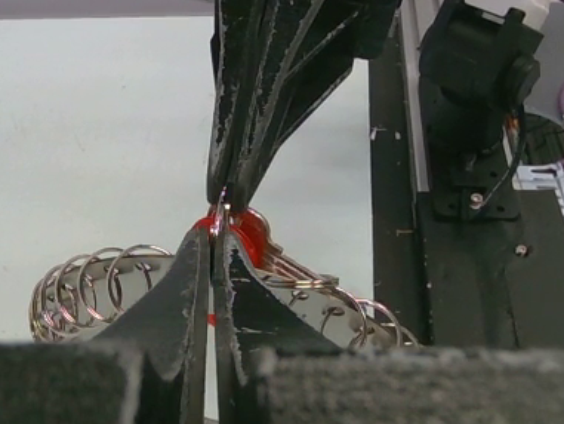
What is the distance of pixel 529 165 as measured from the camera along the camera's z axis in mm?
566

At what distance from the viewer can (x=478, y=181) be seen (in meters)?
0.536

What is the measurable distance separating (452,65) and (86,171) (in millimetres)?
361

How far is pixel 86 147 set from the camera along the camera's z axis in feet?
1.971

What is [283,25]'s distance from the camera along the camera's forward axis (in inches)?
6.54

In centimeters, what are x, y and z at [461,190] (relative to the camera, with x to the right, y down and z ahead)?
(15.8, -2.0, 53.4)

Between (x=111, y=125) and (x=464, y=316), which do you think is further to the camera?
(x=111, y=125)

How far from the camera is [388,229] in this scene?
20.82 inches

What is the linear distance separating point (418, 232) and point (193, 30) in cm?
40.7

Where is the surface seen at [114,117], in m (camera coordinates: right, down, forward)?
(-0.189, -0.106, 0.631)

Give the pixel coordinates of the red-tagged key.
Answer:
(243, 233)

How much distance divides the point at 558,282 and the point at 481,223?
0.247 ft

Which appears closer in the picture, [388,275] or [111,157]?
[388,275]

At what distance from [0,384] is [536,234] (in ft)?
1.735

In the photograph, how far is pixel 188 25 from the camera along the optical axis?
747 millimetres

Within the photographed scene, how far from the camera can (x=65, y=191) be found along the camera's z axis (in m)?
0.559

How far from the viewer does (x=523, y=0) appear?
45.1 cm

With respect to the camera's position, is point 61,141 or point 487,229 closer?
point 487,229
